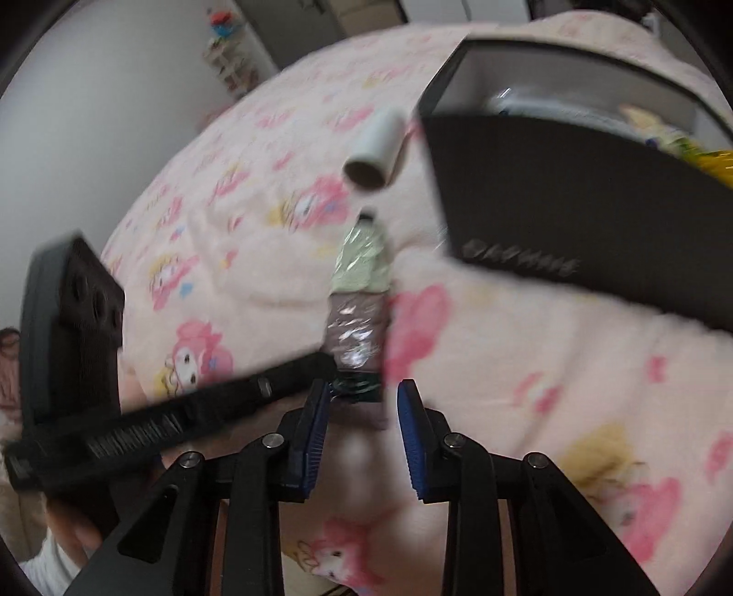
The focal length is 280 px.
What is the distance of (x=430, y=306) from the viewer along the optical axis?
0.16 meters

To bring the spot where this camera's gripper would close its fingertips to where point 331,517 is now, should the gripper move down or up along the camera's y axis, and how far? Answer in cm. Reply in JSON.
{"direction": "down", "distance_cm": 7.4}

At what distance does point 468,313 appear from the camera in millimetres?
151

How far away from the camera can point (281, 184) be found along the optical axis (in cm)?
29.5

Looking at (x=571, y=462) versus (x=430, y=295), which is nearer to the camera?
(x=571, y=462)

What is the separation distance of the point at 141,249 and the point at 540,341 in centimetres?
55.9

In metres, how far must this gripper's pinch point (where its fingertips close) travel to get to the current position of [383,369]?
0.03

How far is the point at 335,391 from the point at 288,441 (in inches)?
2.71

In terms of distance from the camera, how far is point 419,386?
143 millimetres

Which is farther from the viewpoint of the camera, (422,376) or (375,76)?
(375,76)

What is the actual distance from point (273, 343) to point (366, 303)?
72 mm

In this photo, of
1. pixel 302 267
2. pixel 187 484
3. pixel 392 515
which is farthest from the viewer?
pixel 302 267

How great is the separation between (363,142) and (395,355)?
18.9 cm

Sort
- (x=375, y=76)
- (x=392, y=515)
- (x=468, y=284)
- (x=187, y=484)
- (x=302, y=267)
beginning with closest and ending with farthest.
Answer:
(x=187, y=484) < (x=392, y=515) < (x=468, y=284) < (x=302, y=267) < (x=375, y=76)

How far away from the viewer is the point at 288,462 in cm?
7.3

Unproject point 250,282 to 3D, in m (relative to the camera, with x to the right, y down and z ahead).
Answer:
(-0.093, -0.027, 0.224)

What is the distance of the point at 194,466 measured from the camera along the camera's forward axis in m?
0.06

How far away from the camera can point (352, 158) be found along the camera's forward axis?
0.699 feet

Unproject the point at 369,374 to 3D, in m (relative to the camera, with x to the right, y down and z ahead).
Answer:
(0.004, 0.032, 0.149)

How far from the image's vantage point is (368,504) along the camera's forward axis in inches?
4.80

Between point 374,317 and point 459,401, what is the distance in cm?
6.7

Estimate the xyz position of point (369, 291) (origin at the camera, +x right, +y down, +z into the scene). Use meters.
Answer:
(0.005, -0.014, 0.170)

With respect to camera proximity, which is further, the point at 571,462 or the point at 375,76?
the point at 375,76

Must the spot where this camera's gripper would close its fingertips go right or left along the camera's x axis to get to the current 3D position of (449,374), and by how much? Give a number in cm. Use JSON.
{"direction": "right", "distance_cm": 4.4}

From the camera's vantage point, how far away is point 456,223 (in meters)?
0.15

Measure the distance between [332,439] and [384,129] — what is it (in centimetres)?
25.9

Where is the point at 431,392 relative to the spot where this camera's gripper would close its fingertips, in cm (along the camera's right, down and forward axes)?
(3.4, 0.3, 0.9)
